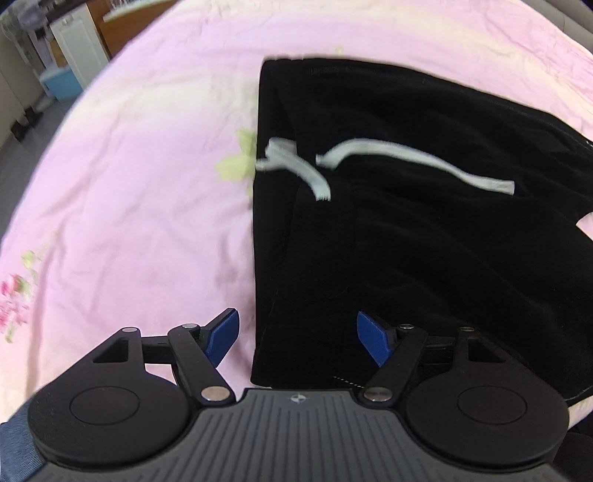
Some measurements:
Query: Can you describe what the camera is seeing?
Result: A black garment with white drawstrings is spread out on a pink and cream floral bedspread. A black gripper with blue pads on its fingertips is in the foreground. Part of a floor and some furniture can be seen at the upper left.
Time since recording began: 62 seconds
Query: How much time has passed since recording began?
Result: 62 seconds
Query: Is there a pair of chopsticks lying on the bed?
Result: No, there isn't.
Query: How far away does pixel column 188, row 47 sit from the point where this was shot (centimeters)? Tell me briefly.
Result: 38.5 cm, roughly.
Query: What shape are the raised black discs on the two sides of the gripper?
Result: They are round, like flat circles.
